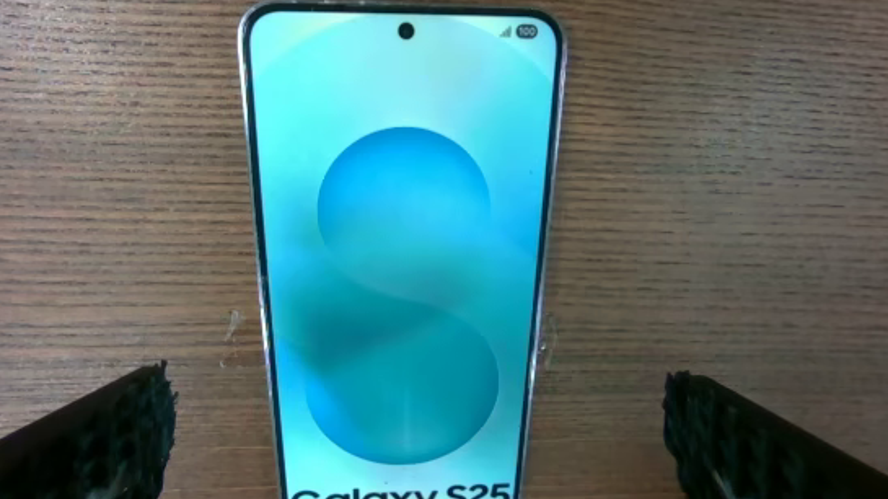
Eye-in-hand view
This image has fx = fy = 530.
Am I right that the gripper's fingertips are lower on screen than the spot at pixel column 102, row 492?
No.

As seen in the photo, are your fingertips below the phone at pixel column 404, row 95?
Yes.

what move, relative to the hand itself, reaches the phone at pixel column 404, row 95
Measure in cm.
0.5 centimeters left / 4.4 centimeters up / 4.6 centimeters forward.

